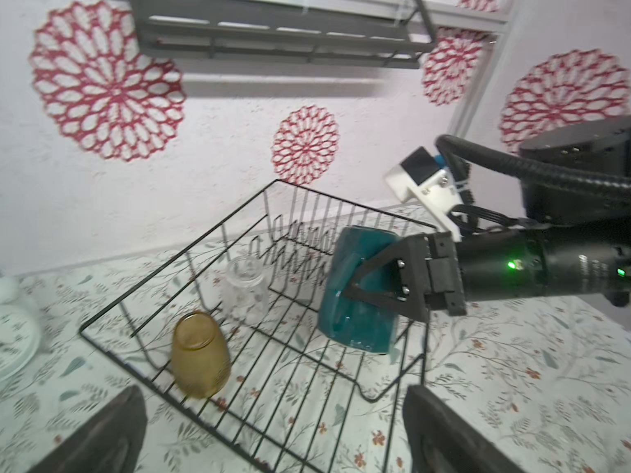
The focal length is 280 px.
In a horizontally flipped, selfie-style version of this photo, is the amber tumbler on the right or left? Answer: right
If we cropped this photo down to only its left half, would the amber tumbler still be in it? Answer: yes
